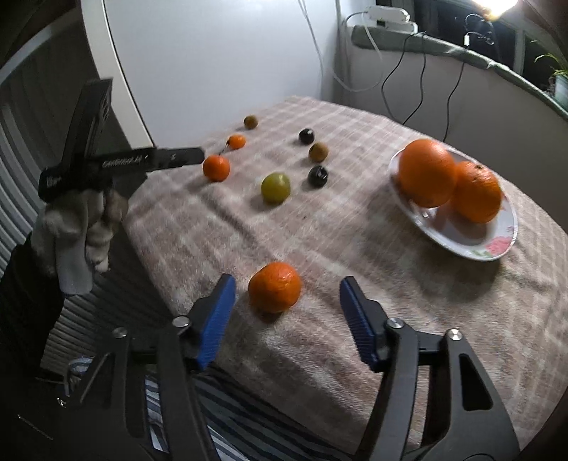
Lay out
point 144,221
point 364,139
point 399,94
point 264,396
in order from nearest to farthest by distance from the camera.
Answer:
point 264,396
point 144,221
point 364,139
point 399,94

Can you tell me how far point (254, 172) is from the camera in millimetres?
288

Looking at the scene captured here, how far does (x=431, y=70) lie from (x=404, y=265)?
56.3cm

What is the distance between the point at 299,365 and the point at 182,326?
0.343 feet

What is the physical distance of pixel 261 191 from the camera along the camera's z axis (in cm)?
24.2

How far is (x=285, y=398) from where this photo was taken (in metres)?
0.122

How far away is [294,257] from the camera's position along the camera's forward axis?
19.6 cm

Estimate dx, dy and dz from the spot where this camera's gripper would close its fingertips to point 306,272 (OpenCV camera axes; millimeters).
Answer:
(17, 5, 56)

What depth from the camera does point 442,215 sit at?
0.199 meters

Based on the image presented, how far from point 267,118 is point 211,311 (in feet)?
1.331

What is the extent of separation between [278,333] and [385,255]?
0.115 metres

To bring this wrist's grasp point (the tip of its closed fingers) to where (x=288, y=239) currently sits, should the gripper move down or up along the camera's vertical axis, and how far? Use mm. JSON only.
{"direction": "up", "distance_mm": 22}

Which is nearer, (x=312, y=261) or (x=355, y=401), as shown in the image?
(x=355, y=401)

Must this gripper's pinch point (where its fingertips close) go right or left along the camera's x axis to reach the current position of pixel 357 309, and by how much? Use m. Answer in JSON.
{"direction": "right", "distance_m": 0.031}

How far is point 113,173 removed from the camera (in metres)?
0.130

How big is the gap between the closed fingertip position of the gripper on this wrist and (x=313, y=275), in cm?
5.8

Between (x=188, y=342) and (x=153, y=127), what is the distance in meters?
0.388

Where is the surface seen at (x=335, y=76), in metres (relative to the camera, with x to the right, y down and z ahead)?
(0.163, -0.484, 0.583)

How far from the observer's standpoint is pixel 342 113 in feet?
1.257

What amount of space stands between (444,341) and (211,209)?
24.9cm

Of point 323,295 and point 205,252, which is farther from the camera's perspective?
point 205,252

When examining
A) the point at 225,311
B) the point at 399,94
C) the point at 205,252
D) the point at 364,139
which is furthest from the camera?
the point at 399,94

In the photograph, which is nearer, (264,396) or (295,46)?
(264,396)

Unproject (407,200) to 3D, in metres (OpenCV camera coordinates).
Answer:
(0.119, -0.023, 0.189)

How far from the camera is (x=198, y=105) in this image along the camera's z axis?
1.174ft

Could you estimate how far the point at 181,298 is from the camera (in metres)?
0.185

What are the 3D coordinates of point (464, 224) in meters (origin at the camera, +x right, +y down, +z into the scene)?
(0.201, 0.001, 0.185)
